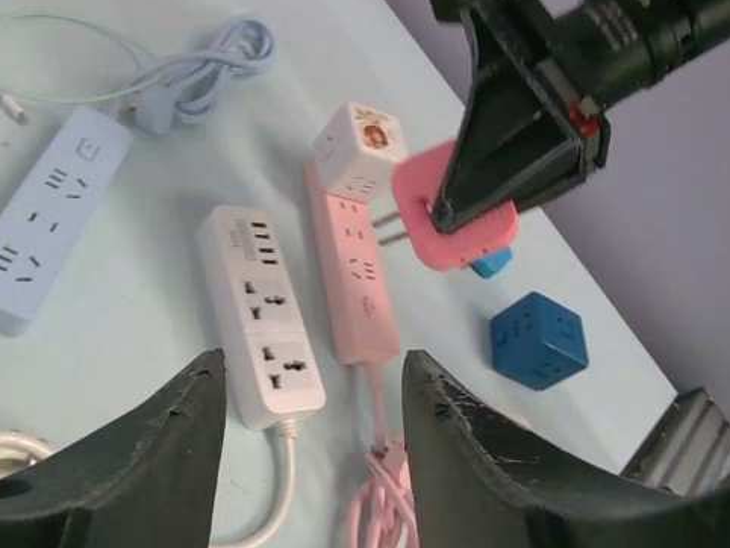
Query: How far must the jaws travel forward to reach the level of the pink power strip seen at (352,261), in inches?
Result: 10.5 in
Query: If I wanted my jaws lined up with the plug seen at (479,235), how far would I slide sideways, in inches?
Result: right 3.3 in
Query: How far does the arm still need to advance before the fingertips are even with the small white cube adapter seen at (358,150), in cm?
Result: 32.0 cm
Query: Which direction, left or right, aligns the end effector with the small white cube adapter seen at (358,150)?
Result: right
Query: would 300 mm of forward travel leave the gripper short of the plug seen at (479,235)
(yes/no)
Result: no
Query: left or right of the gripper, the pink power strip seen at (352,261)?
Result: right
